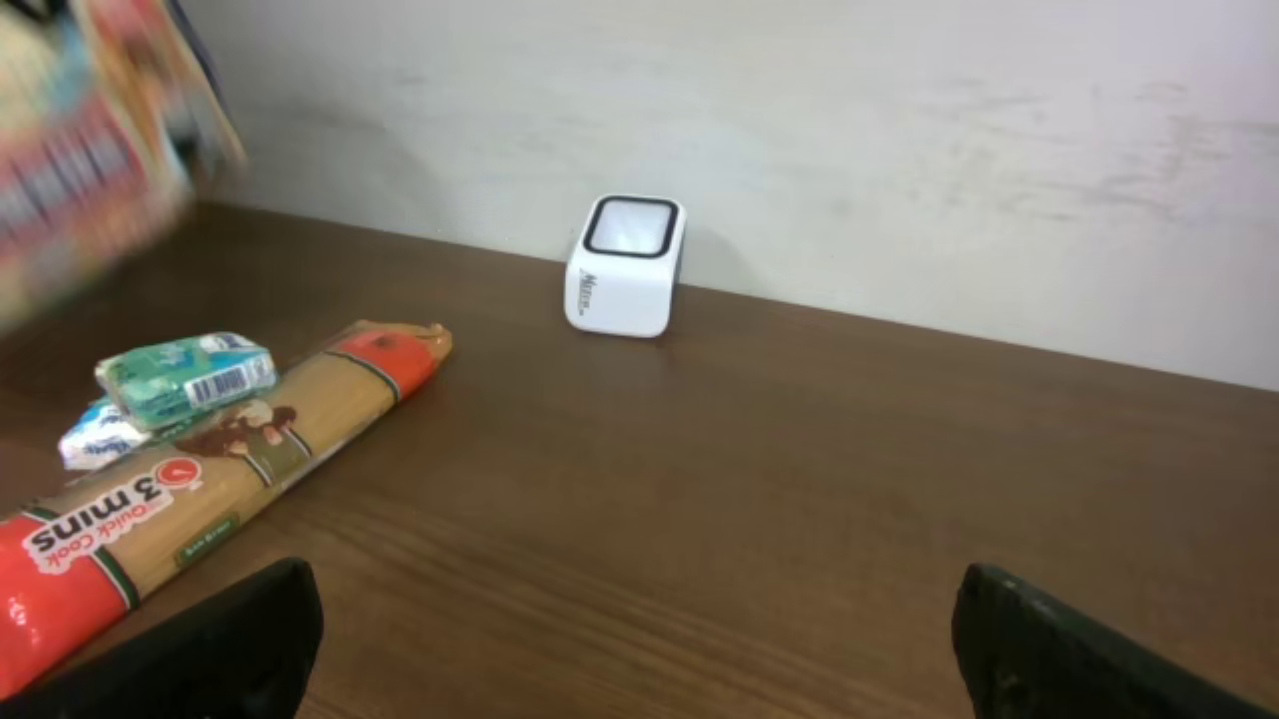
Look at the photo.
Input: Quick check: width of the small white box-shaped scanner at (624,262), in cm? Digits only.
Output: 9.0
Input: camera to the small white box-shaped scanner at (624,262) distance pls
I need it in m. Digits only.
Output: 0.535
